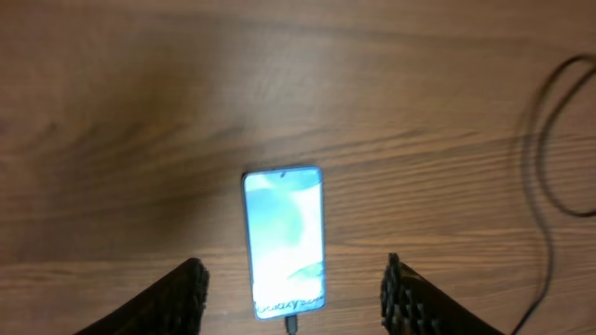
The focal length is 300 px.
<question>Can you tell how far the phone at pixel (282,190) is from the camera?
A) 0.14 meters
B) 0.28 meters
C) 0.20 meters
D) 0.09 meters</question>
<answer>B</answer>
<question>You're trying to reach the phone. Move left or right?
A) left
B) right</question>
<answer>A</answer>
